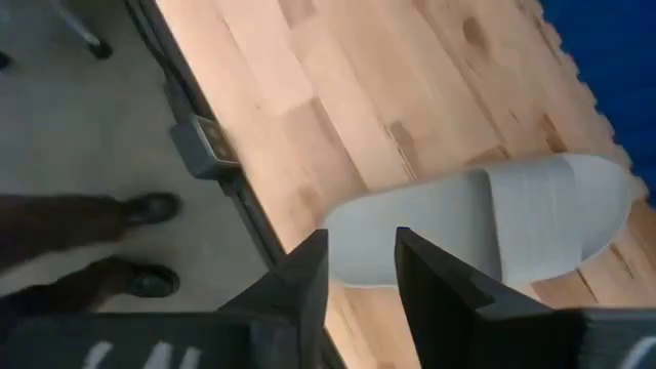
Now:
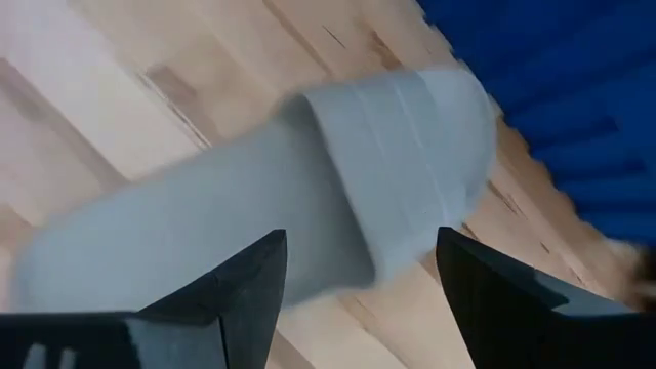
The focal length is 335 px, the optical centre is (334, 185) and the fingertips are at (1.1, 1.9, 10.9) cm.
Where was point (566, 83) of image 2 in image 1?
out of view
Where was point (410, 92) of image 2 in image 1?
[556, 172]
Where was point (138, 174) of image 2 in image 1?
[375, 187]
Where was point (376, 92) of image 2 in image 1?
[532, 170]
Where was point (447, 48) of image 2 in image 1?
[609, 133]
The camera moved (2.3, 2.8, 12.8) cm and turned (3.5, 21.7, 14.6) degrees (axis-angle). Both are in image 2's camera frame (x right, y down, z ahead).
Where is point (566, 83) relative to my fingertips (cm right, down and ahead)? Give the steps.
Same point in image 1: out of view, so can't triangulate
Depth ≈ 19.5 cm
Right of the camera ≈ 13.7 cm
Down from the camera ≈ -6.0 cm
Offset = (right, down, depth) − fingertips = (13.7, -6.0, 19.5) − (1.1, 1.9, 10.9) = (12.6, -7.9, 8.6) cm
Between the fingers? no
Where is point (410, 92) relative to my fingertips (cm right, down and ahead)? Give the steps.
Same point in image 1: (556, 172)
Lens distortion: small
Without the rotation = (556, 172) rotated by (-3.5, -21.7, -14.6) degrees = (399, 160)
Disparity in y = 160 − 92 = 68 px
Pixels from centre = 160 − 185 = -25 px
Depth = (focal length × move down − pixels from centre × move ahead) ÷ disparity = (335 × 2.8 − (-25) × 12.8) ÷ 68 = (938 − (-320)) ÷ 68 = 1258 ÷ 68 = 18.5 cm
Right of the camera = (x − centre x) × depth ÷ focal length = (410 − 334) × 18.5 ÷ 335 = 4.2 cm
Down from the camera = (y − centre y) × depth ÷ focal length = (92 − 185) × 18.5 ÷ 335 = -5.1 cm
Offset = (right, down, depth) − fingertips = (4.2, -5.1, 18.5) − (1.1, 1.9, 10.9) = (3.1, -7.0, 7.6) cm
Between the fingers? no
